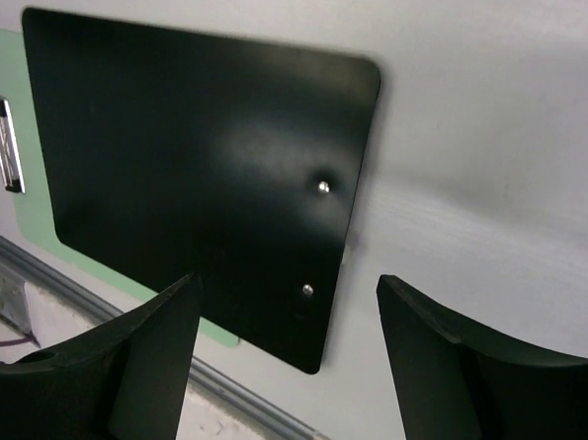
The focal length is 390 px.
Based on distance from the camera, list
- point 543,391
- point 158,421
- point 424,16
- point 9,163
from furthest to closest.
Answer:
point 9,163, point 424,16, point 158,421, point 543,391

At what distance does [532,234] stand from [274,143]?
0.148m

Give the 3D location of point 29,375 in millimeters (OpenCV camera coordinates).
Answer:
(-38, 22, 55)

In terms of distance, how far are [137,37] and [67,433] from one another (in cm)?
26.4

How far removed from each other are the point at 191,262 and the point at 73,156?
148mm

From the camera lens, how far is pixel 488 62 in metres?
0.175

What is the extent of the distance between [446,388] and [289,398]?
0.261 metres

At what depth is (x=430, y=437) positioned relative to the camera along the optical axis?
9.4 cm

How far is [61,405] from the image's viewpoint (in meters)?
0.060

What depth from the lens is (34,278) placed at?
47.0 cm

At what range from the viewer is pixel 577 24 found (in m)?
0.156

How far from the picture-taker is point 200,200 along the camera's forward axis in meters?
0.283

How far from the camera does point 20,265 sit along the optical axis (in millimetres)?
478

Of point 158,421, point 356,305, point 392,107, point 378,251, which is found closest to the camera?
point 158,421

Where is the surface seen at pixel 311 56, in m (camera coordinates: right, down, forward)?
(0.010, -0.087, 0.208)

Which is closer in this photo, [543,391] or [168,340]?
[543,391]

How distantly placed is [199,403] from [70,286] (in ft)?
0.656

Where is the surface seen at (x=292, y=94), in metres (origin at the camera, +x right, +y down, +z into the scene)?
(-0.001, -0.071, 0.221)

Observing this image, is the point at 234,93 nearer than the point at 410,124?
No

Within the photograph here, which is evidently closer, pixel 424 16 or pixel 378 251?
pixel 424 16

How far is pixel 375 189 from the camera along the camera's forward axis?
8.69 inches

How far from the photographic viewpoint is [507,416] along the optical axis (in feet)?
0.197

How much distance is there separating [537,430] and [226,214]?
0.774 feet
